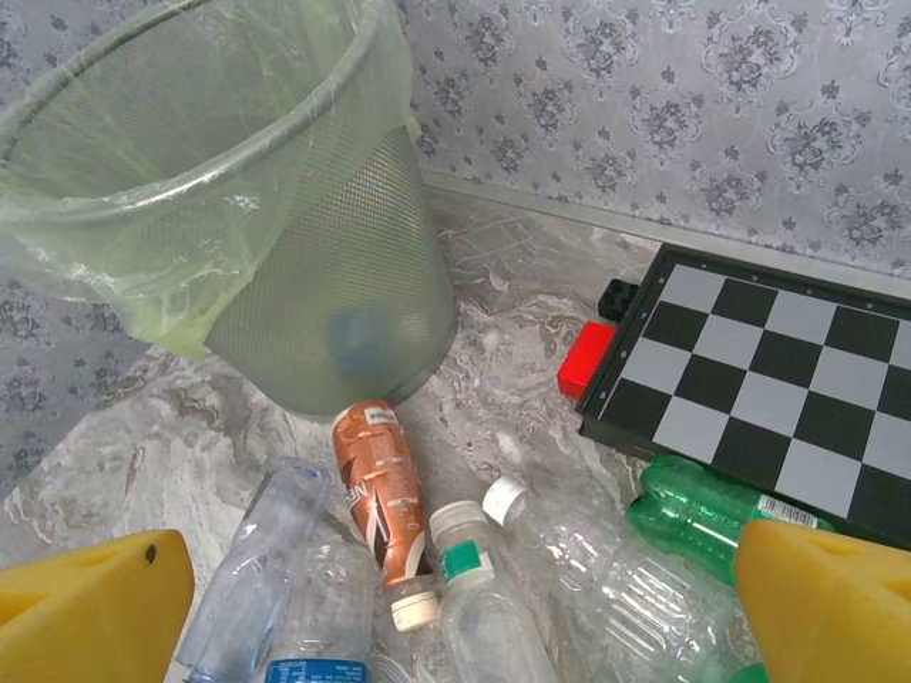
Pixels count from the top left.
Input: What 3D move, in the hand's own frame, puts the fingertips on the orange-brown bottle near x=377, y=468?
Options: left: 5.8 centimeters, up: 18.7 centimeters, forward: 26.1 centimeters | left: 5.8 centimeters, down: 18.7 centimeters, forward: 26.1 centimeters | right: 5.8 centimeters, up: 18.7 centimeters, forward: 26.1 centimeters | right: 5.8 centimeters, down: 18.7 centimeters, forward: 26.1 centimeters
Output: left: 5.8 centimeters, down: 18.7 centimeters, forward: 26.1 centimeters
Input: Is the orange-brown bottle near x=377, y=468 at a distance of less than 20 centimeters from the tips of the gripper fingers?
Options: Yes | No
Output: No
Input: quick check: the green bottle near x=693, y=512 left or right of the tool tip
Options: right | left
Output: right
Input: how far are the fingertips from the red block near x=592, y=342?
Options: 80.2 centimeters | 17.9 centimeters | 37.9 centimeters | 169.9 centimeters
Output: 37.9 centimeters
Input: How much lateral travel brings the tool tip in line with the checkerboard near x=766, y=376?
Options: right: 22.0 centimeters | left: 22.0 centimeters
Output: right: 22.0 centimeters
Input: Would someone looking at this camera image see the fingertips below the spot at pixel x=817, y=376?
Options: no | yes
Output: yes
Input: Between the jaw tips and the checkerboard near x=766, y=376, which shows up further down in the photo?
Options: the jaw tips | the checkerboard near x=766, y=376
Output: the jaw tips
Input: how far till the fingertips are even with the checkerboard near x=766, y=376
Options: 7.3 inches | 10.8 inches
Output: 10.8 inches
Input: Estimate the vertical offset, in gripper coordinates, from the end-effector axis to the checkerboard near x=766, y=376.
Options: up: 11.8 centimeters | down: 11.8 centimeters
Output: down: 11.8 centimeters
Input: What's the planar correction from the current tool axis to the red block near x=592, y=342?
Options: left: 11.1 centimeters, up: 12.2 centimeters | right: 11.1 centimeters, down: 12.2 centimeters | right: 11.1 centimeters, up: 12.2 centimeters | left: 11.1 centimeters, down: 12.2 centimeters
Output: right: 11.1 centimeters, down: 12.2 centimeters
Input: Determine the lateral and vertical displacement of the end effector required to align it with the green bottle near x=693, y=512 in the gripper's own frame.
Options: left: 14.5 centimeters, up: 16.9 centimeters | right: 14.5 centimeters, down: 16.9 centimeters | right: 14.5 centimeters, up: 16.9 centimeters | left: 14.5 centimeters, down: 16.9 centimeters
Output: right: 14.5 centimeters, down: 16.9 centimeters
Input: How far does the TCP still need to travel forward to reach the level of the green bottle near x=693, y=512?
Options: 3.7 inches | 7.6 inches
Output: 7.6 inches
